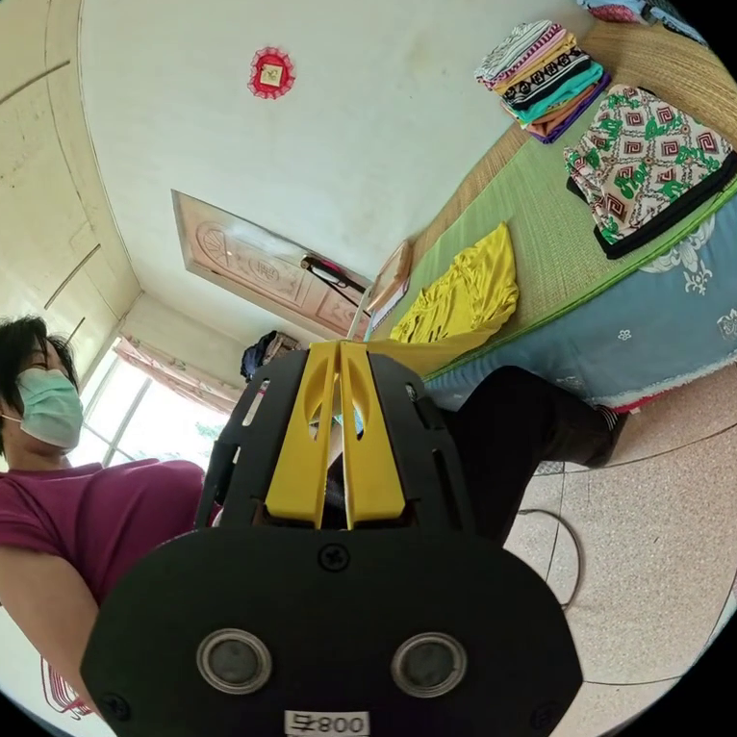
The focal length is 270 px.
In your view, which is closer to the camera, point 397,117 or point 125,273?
point 397,117

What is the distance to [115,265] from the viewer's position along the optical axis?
2253 mm

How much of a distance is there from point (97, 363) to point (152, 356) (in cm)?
100.5

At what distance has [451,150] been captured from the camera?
1.06m

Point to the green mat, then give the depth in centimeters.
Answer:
(533, 216), 59.8 centimeters

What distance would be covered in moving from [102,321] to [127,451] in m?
1.93

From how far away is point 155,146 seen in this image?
113.4 cm

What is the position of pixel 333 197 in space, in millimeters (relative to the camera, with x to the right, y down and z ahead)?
(-195, -1069, 1471)

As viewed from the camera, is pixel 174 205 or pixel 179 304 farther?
pixel 179 304

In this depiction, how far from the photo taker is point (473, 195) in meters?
1.04

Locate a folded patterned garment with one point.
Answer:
[648, 165]

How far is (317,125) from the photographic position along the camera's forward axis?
3.466ft

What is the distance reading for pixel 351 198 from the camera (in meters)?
1.45

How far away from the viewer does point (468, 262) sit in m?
0.84

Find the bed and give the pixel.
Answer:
[688,285]

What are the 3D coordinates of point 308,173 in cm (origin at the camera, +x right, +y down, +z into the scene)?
(-33.3, -118.0, 134.0)

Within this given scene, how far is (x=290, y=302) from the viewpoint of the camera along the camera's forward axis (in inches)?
108.12

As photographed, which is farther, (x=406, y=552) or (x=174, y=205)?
(x=174, y=205)

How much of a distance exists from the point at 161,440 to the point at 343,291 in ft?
11.23

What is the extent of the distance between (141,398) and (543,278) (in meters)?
4.58
